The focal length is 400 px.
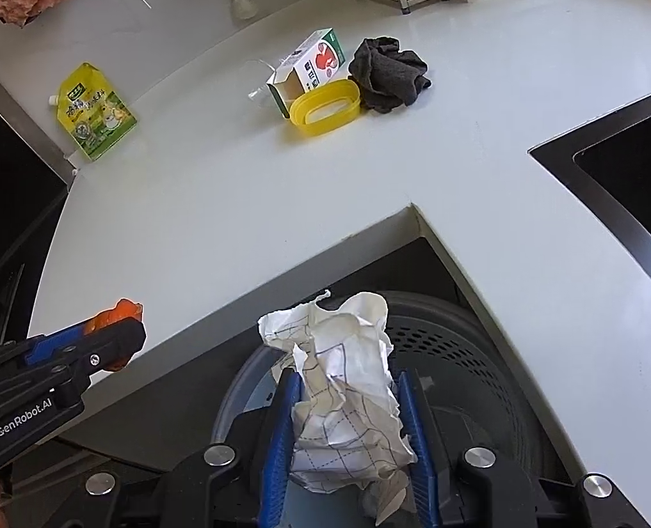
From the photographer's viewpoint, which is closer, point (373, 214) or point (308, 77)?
point (373, 214)

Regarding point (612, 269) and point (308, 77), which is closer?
point (612, 269)

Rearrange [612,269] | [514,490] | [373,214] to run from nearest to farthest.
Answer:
1. [514,490]
2. [612,269]
3. [373,214]

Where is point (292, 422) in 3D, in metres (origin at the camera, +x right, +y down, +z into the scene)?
(-0.009, 0.041, 0.097)

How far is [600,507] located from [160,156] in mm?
575

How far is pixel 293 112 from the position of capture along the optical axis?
380mm

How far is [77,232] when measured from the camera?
0.504 metres

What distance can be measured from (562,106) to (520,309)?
196 millimetres

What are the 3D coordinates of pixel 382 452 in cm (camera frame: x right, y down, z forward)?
(1.5, 5.1, 9.7)

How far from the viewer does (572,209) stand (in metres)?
0.210

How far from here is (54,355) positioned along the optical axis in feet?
0.447

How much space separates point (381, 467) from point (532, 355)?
0.118 meters

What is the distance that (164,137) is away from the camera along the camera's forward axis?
0.549 m

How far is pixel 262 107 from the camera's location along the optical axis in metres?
0.455

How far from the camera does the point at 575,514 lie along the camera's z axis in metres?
0.054

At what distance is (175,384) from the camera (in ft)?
1.161

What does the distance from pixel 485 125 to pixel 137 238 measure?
363 mm

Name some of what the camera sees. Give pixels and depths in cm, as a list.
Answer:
- crumpled white paper (343, 387): 10.6 cm
